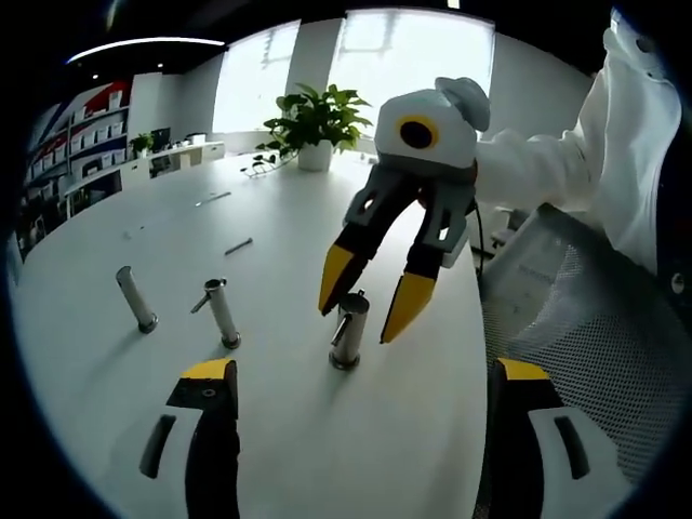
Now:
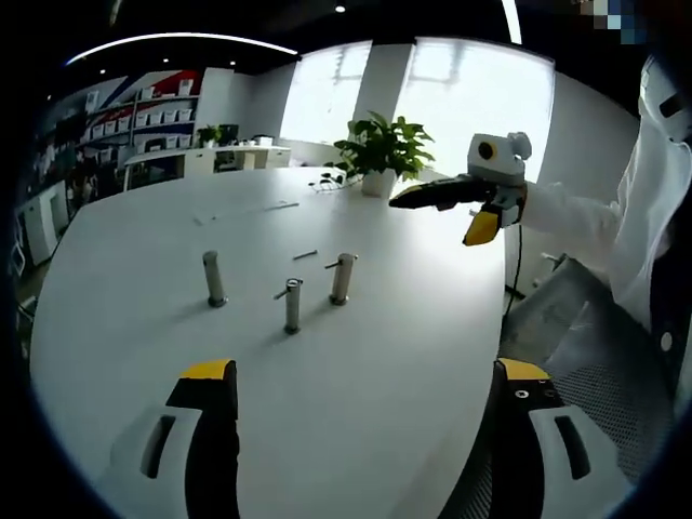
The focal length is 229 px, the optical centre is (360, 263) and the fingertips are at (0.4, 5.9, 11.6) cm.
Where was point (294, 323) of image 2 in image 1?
[231, 334]
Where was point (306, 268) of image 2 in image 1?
[241, 262]
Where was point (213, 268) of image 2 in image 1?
[129, 287]
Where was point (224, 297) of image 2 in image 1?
[153, 319]
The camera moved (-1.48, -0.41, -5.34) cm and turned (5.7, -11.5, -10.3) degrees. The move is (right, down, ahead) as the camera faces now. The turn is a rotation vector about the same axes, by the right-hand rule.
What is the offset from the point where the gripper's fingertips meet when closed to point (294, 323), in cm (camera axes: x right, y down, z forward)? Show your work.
Match in image 1: (231, 334)
Lens distortion: too large to triangulate
Depth by eye ≈ 22.8 cm
Right of the camera ≈ -6.9 cm
Down from the camera ≈ 6.3 cm
Offset = (right, down, depth) − fingertips = (-6.9, 6.3, 22.8) − (0.4, 5.9, 11.6) = (-7.3, 0.4, 11.2) cm
If I closed now, would that point be between the fingertips? no
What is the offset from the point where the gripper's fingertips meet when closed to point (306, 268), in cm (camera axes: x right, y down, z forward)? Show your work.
Match in image 1: (241, 262)
Lens distortion: too large to triangulate
Depth by eye ≈ 34.7 cm
Right of the camera = (x − centre x) × depth ÷ focal length = (306 − 360) × 34.7 ÷ 229 = -8.2 cm
Down from the camera = (y − centre y) × depth ÷ focal length = (268 − 263) × 34.7 ÷ 229 = 0.8 cm
Offset = (right, down, depth) − fingertips = (-8.2, 0.8, 34.7) − (0.4, 5.9, 11.6) = (-8.6, -5.1, 23.1) cm
If I closed now, would that point be between the fingertips? no
